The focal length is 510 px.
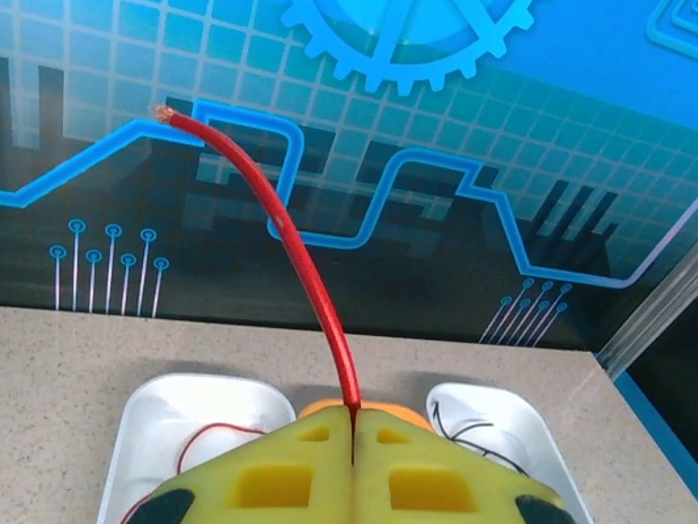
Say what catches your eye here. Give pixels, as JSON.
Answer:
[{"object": "thin red cable", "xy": [278, 212]}]

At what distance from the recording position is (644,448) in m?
0.756

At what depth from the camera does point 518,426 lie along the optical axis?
25.81 inches

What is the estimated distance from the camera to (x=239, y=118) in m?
0.514

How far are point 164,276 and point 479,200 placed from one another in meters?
0.401

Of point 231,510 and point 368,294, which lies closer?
point 231,510

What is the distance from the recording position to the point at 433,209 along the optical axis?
64.1 cm

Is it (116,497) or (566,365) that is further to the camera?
(566,365)

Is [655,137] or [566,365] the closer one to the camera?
[655,137]

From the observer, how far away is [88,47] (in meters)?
0.443

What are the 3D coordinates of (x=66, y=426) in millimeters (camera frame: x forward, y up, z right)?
(505, -163, -281)

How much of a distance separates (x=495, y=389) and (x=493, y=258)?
0.181m

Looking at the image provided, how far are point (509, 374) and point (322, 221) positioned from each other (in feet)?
1.298

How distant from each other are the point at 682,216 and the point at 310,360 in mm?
576

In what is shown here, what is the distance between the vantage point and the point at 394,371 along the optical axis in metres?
0.714

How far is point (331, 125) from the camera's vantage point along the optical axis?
540 mm

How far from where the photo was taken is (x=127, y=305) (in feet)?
2.067

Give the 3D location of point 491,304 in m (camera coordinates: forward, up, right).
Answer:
(0.780, -0.064, 0.217)
